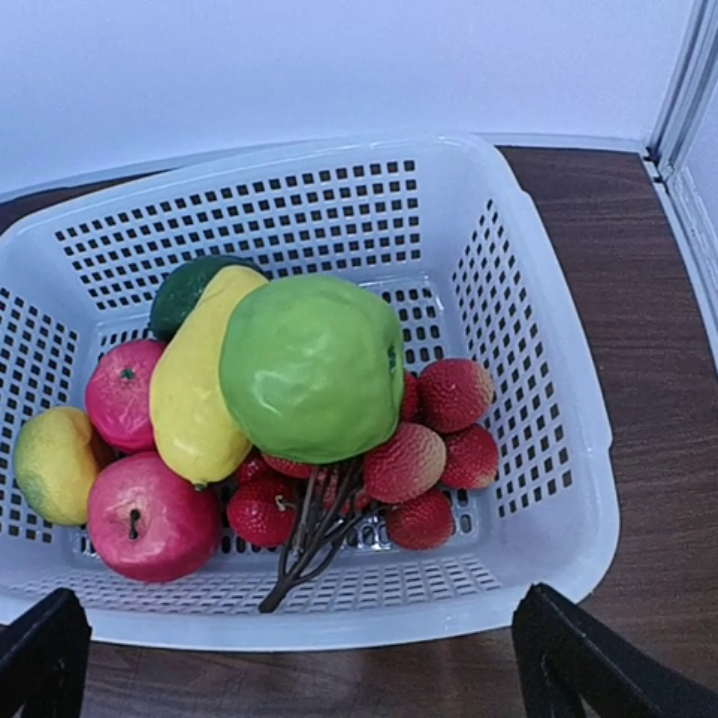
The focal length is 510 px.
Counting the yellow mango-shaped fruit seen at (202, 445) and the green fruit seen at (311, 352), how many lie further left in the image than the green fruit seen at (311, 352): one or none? one
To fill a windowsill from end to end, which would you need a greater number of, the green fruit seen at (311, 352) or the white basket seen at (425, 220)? the green fruit
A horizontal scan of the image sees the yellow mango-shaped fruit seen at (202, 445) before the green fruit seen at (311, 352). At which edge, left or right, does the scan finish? right
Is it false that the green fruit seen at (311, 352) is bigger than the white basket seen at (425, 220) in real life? yes
